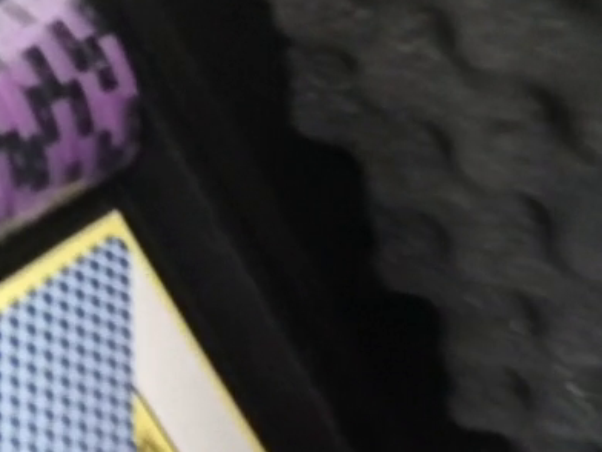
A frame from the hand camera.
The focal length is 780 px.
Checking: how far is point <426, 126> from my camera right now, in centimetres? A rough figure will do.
13 centimetres
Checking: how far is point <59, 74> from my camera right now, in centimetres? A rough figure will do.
12 centimetres
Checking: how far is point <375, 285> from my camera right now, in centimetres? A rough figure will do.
15 centimetres
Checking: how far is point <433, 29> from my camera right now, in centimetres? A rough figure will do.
12 centimetres
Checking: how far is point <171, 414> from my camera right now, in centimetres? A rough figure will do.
14 centimetres
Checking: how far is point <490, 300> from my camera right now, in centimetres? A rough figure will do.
14 centimetres
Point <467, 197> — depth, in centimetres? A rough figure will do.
13 centimetres
